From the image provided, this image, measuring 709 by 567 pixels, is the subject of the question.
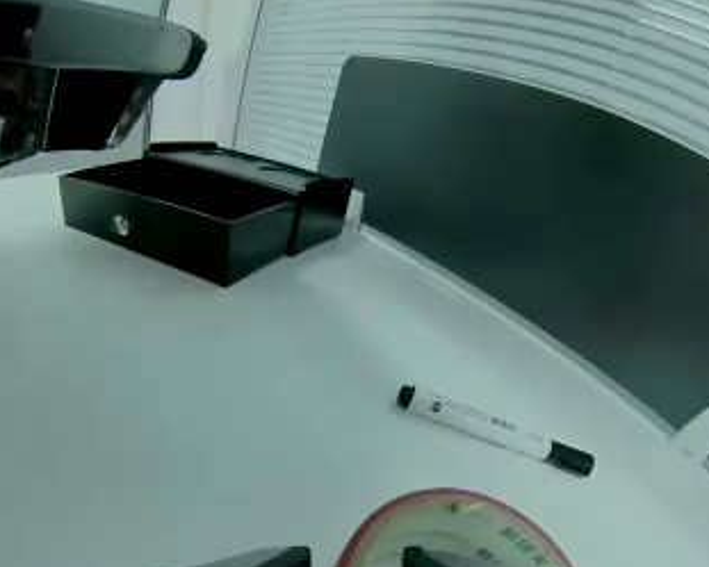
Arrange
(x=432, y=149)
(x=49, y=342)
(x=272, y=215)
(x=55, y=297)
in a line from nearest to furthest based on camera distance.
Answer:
(x=49, y=342)
(x=55, y=297)
(x=272, y=215)
(x=432, y=149)

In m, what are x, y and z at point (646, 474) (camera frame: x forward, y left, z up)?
(0.198, -0.241, -0.140)

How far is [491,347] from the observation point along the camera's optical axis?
311mm

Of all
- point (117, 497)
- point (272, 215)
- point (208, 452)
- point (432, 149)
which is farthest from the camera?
point (432, 149)

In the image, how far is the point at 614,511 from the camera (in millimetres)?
158

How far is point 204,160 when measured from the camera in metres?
0.411

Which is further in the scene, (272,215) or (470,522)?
(272,215)

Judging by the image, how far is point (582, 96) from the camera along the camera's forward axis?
0.337m

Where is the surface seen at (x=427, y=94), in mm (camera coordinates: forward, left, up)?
(431, -90, 245)

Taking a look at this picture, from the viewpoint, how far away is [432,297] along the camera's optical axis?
1.238 ft

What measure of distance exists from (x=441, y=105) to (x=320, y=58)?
31.2 cm

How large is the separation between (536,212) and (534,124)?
0.315 feet

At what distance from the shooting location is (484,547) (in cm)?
10.3

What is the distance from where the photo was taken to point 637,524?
15.0cm

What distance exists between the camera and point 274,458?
0.143 meters

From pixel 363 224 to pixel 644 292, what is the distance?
0.377 metres

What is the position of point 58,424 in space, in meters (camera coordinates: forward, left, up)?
(0.123, 0.141, -0.058)

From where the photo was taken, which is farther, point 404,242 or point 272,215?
point 404,242

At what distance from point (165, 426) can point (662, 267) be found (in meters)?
0.411

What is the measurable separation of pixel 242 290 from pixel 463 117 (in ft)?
1.061

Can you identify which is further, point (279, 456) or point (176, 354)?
point (176, 354)

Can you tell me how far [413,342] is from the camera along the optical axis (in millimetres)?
279

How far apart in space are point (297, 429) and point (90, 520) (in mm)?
104
